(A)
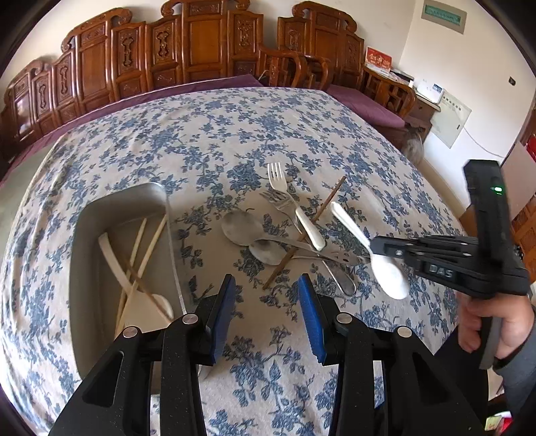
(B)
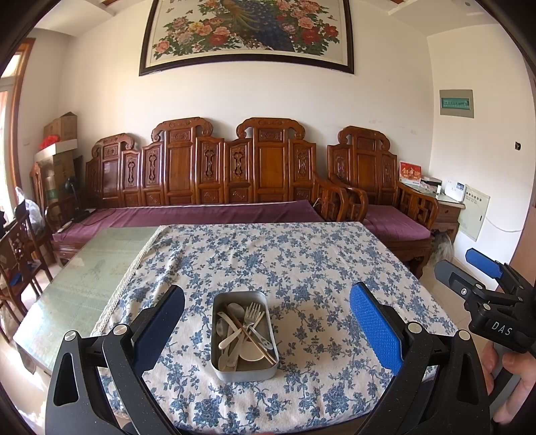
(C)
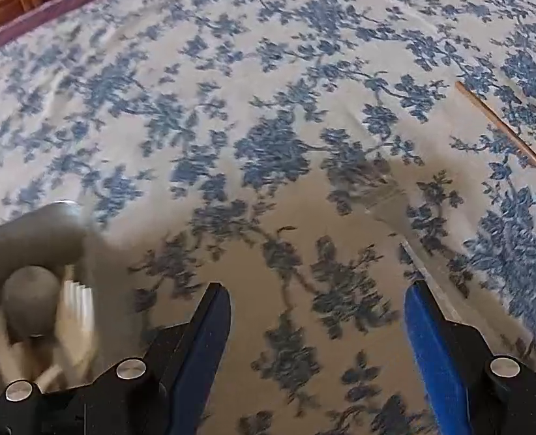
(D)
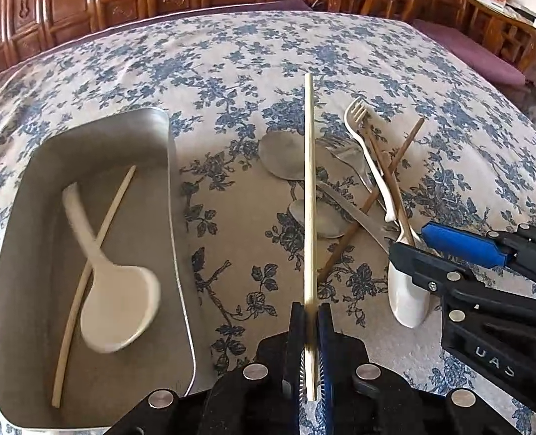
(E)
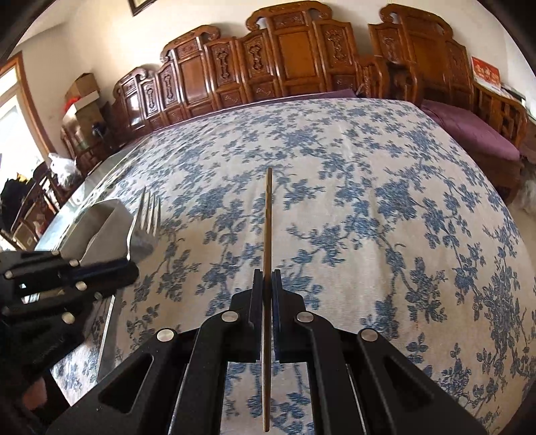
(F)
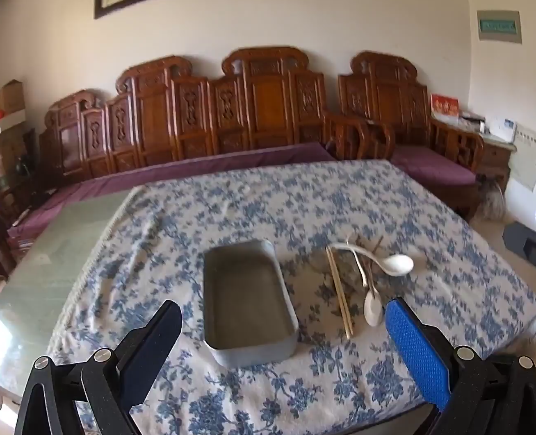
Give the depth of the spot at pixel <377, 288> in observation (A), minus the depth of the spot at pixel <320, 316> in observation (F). -14.3 cm
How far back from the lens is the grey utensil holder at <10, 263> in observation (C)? approx. 22.0 cm
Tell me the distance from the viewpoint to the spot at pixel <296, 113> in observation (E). approx. 44.5 cm
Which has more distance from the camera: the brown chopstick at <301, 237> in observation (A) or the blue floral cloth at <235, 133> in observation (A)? the blue floral cloth
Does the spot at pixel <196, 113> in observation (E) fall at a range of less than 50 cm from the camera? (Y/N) N
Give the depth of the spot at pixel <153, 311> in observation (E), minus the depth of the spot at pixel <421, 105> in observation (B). -120.3 cm
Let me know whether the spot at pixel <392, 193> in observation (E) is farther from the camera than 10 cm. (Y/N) Y
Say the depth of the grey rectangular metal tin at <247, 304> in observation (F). approx. 39.3 cm
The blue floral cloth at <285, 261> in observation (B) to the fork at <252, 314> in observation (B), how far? approx. 26.8 cm
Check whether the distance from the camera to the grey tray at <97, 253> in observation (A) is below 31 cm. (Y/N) Y
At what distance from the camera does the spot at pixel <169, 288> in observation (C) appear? approx. 22.2 cm
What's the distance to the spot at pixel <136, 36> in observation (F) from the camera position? approx. 115.1 cm
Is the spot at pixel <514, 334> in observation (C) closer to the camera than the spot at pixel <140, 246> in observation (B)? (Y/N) Y
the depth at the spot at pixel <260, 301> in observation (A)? approx. 19.9 cm
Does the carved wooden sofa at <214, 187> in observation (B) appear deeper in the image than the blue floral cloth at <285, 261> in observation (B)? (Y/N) Y
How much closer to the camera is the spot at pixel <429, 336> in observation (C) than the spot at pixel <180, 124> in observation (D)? 19.4 cm
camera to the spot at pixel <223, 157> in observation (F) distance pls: approx. 140.4 cm
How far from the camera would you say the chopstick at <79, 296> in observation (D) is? approx. 17.3 cm
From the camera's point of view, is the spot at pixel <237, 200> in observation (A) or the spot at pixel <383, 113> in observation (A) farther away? the spot at pixel <383, 113> in observation (A)
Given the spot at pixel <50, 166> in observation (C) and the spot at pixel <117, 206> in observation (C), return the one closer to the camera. the spot at pixel <117, 206> in observation (C)
